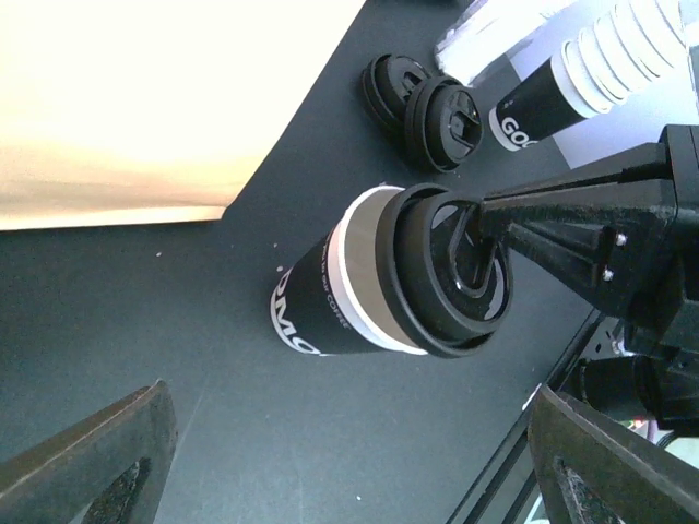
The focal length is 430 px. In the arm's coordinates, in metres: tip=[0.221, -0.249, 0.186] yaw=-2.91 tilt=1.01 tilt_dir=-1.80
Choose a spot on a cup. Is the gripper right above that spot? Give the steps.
Cup: pixel (328, 317)
Where the gripper would land: (166, 434)
Error right in the picture ≈ 0.052 m
Error up in the picture ≈ 0.056 m
Picture right, in the arm's axes = (cos(yaw), sin(yaw)) = (cos(-2.91), sin(-2.91)) = (-0.973, -0.230)
Picture up, in the arm's axes = (-sin(yaw), cos(yaw)) = (0.230, -0.973)
Move = error right * picture right + error up * picture up = 0.052 * (-0.973, -0.230) + 0.056 * (0.230, -0.973) = (-0.038, -0.066) m
New position = tip + move = (0.221, -0.249) + (-0.038, -0.066) = (0.183, -0.315) m
Distance to move = sqrt((-0.038)^2 + (-0.066)^2) = 0.076 m
Lined up (within 0.02 m)? 0.076 >= 0.02, so no
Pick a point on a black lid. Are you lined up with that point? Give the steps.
Black lid: pixel (437, 296)
Where the gripper would land: (166, 434)
Error right in the picture ≈ 0.070 m
Error up in the picture ≈ 0.053 m
Picture right, in the arm's axes = (cos(yaw), sin(yaw)) = (cos(-2.91), sin(-2.91)) = (-0.973, -0.230)
Picture up, in the arm's axes = (-sin(yaw), cos(yaw)) = (0.230, -0.973)
Move = error right * picture right + error up * picture up = 0.070 * (-0.973, -0.230) + 0.053 * (0.230, -0.973) = (-0.056, -0.068) m
New position = tip + move = (0.221, -0.249) + (-0.056, -0.068) = (0.165, -0.317) m
Distance to move = sqrt((-0.056)^2 + (-0.068)^2) = 0.088 m
Lined up (within 0.02 m)? 0.088 >= 0.02, so no
